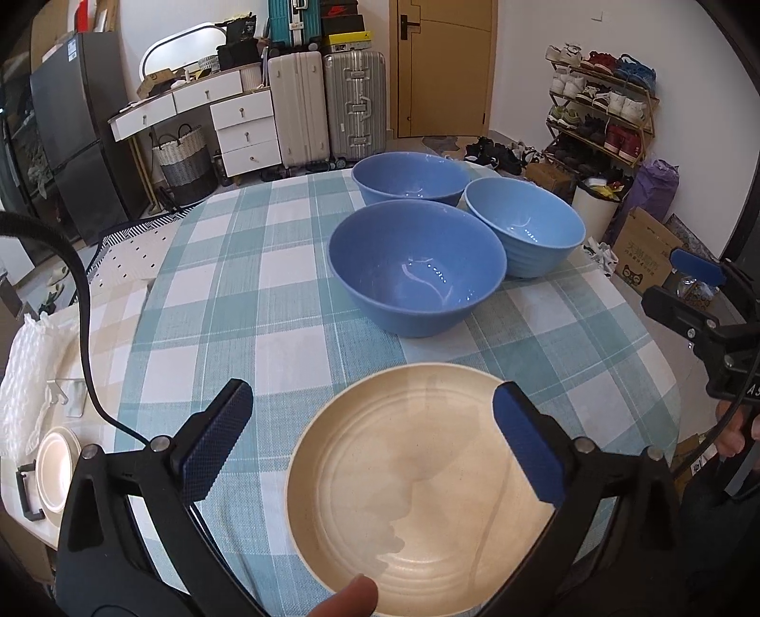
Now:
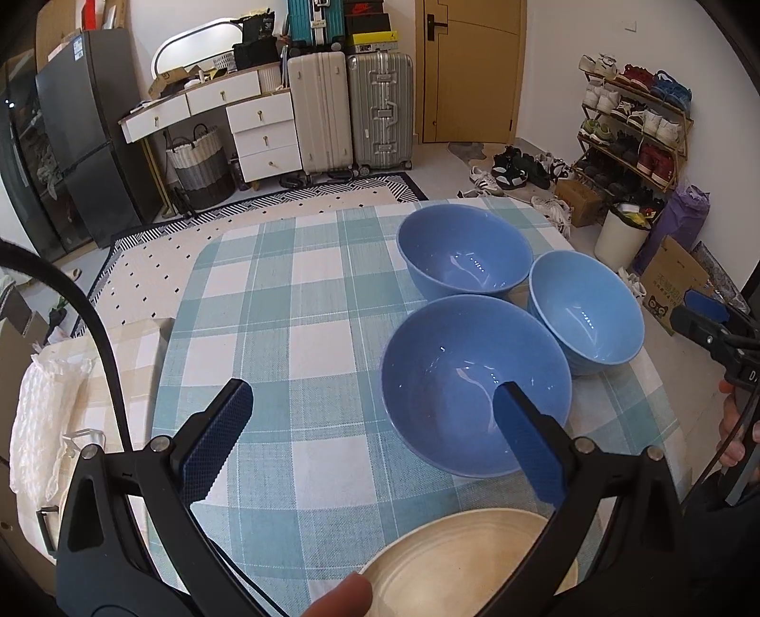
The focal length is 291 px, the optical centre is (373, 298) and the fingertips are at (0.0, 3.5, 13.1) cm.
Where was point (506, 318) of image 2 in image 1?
[445, 216]
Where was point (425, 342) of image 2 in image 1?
[375, 241]
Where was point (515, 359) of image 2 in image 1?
[457, 252]
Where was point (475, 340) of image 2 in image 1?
[420, 240]
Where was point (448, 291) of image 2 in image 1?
[395, 200]
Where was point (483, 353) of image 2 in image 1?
[429, 252]
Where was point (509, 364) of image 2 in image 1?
[451, 259]
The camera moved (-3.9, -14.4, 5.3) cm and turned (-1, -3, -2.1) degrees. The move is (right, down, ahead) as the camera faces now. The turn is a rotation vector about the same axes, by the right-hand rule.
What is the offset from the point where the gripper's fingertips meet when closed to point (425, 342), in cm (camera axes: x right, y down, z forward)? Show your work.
Match in image 1: (375, 241)
Lens distortion: small
Without the rotation = (375, 241) rotated by (1, 3, 2.1) degrees = (392, 236)
Parallax in y = 236 - 342 = -106 px
Pixels from centre = 236 - 298 = -62 px
Depth = (focal length * move down - pixels from centre * move ahead) / parallax = (291 * (-14.4) - (-62) * 5.3) / (-106) = (-4190.4 - (-328.6)) / (-106) = -3861.8 / (-106) = 36.4 cm
Right of the camera ≈ 6.6 cm
Down from the camera ≈ 5.7 cm
Offset = (right, down, depth) - fingertips = (6.6, 5.7, 36.4) - (0.0, 3.5, 13.1) = (6.6, 2.2, 23.3) cm
Between the fingers? no
